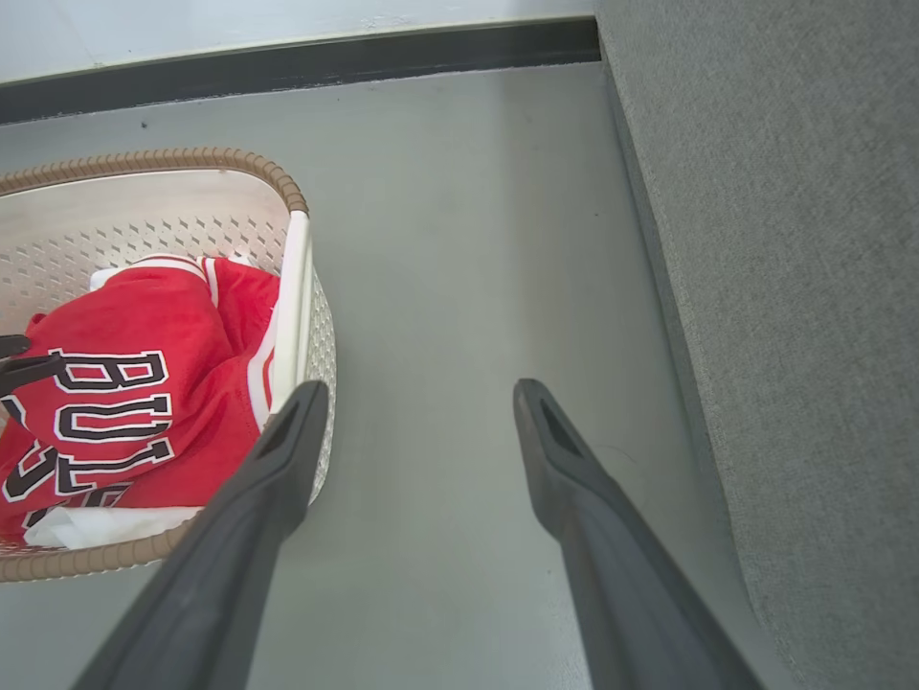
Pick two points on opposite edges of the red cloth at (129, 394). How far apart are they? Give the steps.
Physical size ~ 14.9 cm
Opposite edges: (121, 506), (139, 263)
Size in the image = sqrt((139 - 121)**2 + (506 - 263)**2) = 244 px
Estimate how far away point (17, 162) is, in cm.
49.8
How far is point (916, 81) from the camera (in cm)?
10.8
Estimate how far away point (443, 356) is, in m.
0.366
